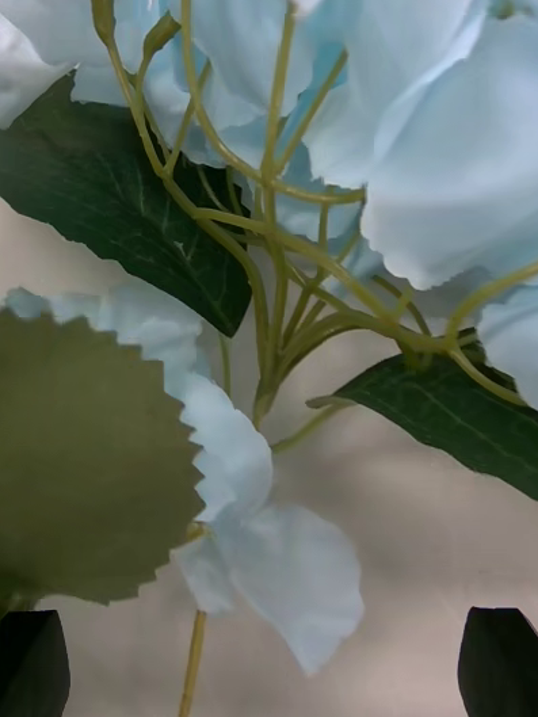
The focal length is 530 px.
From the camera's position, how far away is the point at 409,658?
0.460 feet

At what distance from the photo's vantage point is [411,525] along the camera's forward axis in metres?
0.138

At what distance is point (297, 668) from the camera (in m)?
0.145

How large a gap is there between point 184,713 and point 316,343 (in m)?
0.105

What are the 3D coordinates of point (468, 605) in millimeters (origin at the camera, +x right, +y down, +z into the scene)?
(51, 63, 137)

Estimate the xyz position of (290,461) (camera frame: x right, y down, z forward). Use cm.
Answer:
(0.6, 2.7, 14.2)

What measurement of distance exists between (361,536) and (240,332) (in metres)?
0.062

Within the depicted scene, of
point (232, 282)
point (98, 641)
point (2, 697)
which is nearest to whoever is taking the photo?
point (2, 697)

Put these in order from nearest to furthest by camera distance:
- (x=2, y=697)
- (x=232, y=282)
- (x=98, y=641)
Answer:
(x=2, y=697)
(x=232, y=282)
(x=98, y=641)

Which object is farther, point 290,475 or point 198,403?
point 290,475

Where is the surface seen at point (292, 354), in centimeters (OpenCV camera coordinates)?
(0.5, -0.1, 12.9)

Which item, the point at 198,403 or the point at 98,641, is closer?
the point at 198,403

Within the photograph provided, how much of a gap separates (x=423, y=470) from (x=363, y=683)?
0.061 meters

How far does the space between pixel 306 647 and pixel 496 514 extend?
0.217 feet

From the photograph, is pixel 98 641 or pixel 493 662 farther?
pixel 98 641

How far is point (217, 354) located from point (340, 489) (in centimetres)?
4.8

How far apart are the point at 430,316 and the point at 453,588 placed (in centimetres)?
7.0

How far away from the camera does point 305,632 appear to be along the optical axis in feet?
0.306

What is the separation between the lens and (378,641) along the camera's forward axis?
14.1cm

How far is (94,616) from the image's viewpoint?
0.154 meters

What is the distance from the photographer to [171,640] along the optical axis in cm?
15.1

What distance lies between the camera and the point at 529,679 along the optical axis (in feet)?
0.269

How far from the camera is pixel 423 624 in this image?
0.139 m
